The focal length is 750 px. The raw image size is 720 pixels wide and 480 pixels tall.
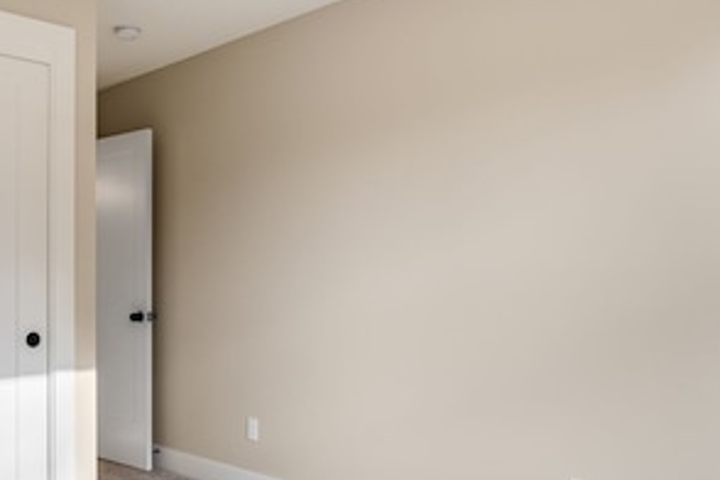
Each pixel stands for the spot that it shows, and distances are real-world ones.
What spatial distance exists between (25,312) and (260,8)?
72.8 inches

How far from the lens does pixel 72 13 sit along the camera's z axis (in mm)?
3033

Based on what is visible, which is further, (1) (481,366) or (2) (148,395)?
(2) (148,395)

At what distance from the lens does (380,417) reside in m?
3.42

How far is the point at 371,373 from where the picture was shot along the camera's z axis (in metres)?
3.47

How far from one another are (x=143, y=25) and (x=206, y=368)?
1.90 meters

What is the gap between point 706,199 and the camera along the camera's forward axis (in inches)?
103

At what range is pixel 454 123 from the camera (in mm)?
3237

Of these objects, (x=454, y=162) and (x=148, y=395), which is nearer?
(x=454, y=162)

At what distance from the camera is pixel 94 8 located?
10.2ft

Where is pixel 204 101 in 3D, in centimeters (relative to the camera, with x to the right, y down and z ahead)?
(-91, -79, 425)

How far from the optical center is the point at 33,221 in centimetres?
285

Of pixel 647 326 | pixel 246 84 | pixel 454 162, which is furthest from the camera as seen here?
pixel 246 84

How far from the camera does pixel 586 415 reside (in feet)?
9.32

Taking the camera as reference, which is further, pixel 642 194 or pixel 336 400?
pixel 336 400

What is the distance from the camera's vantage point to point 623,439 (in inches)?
108

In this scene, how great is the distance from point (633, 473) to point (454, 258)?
1036 mm

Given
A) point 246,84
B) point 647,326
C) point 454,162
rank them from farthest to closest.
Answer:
point 246,84, point 454,162, point 647,326

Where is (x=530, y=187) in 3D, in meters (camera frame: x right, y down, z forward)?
(0.63, -0.20, 3.01)

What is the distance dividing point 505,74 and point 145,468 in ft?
9.77

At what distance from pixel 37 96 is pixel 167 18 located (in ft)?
3.37

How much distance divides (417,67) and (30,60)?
1.63m

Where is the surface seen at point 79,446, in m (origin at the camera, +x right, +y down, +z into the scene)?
(-1.18, 0.87, 2.96)
